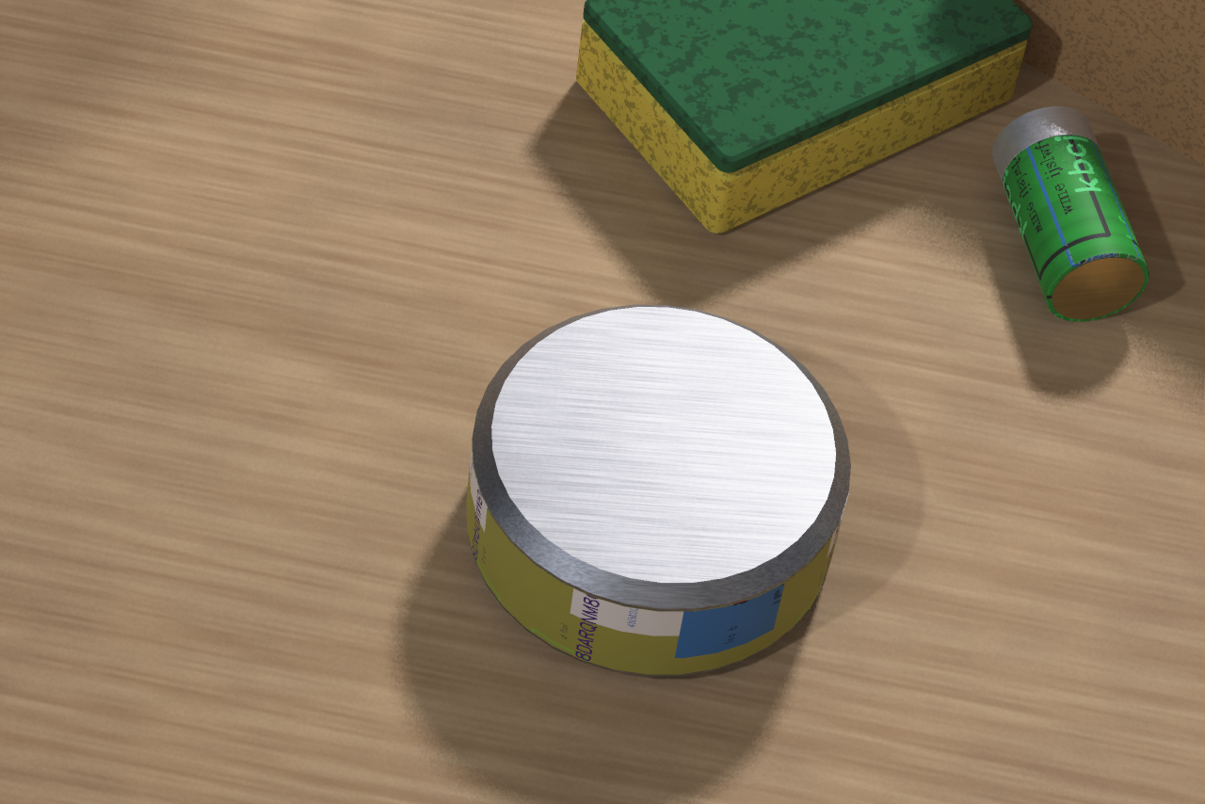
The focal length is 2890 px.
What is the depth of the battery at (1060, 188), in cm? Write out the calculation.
Physical size ≈ 5.5 cm
Opposite edges: (1031, 111), (1108, 315)
Size in the image = √((1108 - 1031)² + (315 - 111)²) = 218 px
Depth = focal length · physical size / size in the image = 2890 · 5.5 / 218 = 72.9 cm
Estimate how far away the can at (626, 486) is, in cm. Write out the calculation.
Physical size ≈ 8.3 cm
Opposite edges: (470, 464), (842, 517)
Size in the image = √((842 - 470)² + (517 - 464)²) = 376 px
Depth = focal length · physical size / size in the image = 2890 · 8.3 / 376 = 63.8 cm
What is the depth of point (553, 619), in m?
0.634
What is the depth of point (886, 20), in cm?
73.9
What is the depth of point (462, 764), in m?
0.627
